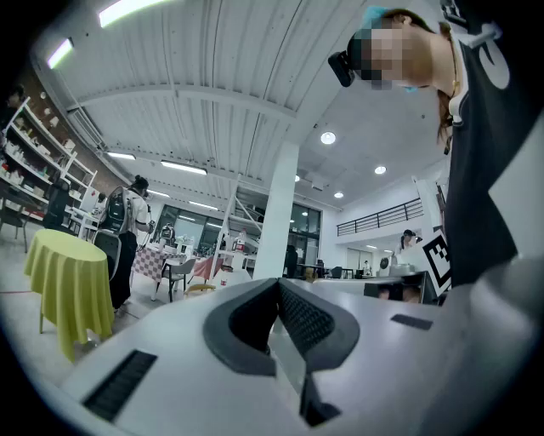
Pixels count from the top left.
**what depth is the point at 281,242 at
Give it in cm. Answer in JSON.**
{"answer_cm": 131.8}

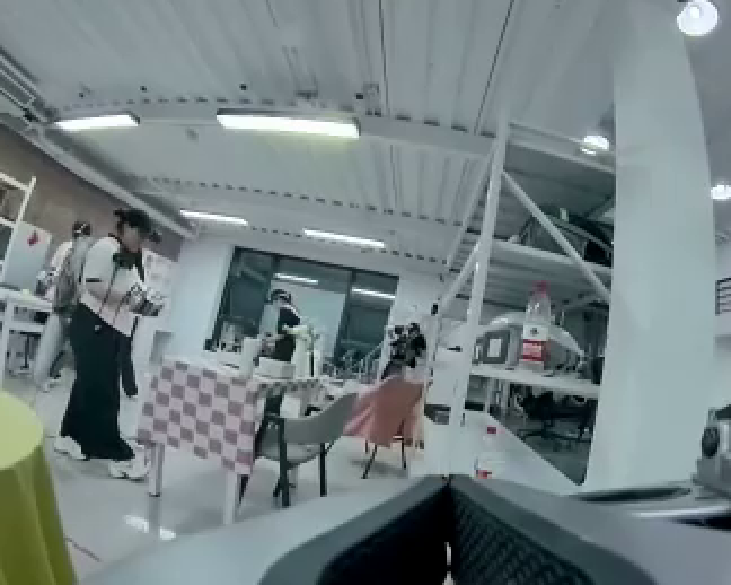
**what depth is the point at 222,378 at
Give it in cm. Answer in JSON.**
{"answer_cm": 162.5}

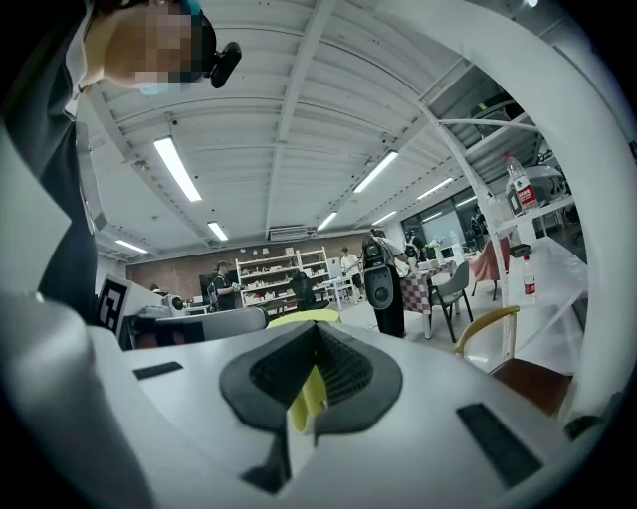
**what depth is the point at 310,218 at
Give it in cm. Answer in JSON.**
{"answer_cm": 488.0}

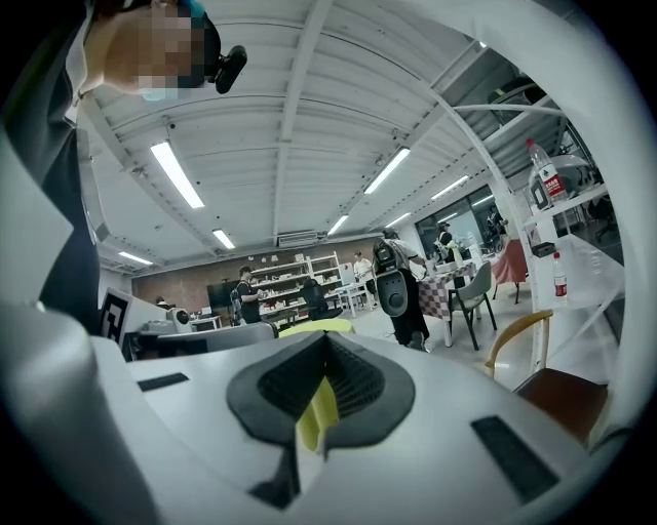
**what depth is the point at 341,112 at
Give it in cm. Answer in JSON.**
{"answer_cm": 150.9}

